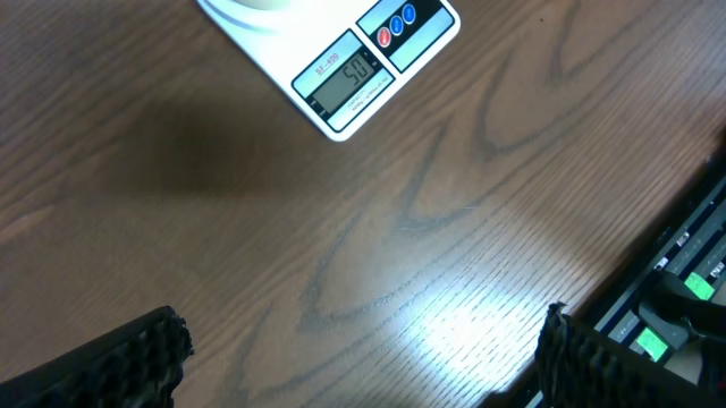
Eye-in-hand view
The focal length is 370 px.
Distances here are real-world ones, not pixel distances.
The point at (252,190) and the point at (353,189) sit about 8.4 centimeters from each other.
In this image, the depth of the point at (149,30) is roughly 30.7 centimeters.
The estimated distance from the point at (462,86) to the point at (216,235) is 24.6 centimeters.
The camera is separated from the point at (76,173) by 29.7 centimeters.
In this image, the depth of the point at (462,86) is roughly 32.3 centimeters.
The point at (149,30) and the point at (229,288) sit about 22.7 centimeters from each other.
